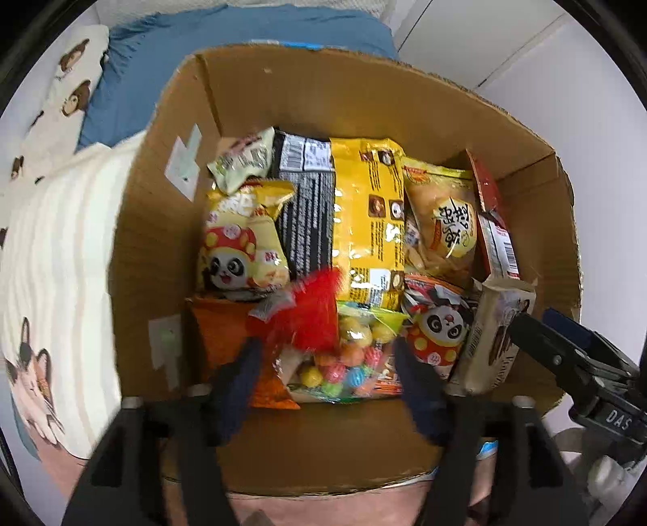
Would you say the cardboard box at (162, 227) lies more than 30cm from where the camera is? nope
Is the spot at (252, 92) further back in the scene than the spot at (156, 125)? yep
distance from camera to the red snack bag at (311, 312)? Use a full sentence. In this image, the depth of the red snack bag at (311, 312) is roughly 13.9cm.
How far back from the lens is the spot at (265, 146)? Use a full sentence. The z-distance from the camera to the spot at (265, 146) is 16.9cm.
